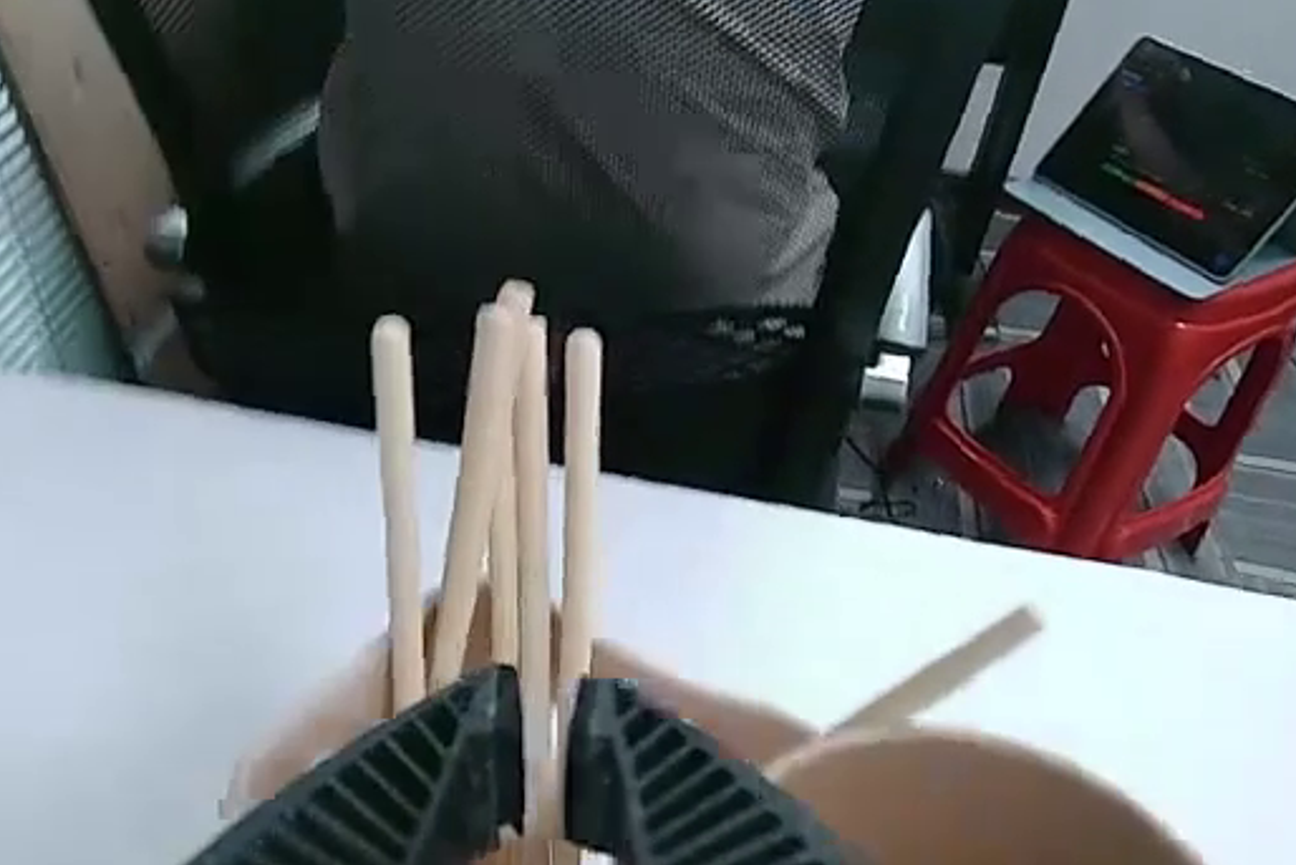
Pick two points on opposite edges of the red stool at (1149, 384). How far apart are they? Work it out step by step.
Actual span ~ 37.9 cm
Endpoints: (977, 298), (1247, 433)
Span in the image = sqrt((1247 - 977)**2 + (433 - 298)**2) = 302 px
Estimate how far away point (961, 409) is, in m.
1.584
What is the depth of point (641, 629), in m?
0.412
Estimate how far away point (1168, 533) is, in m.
1.420
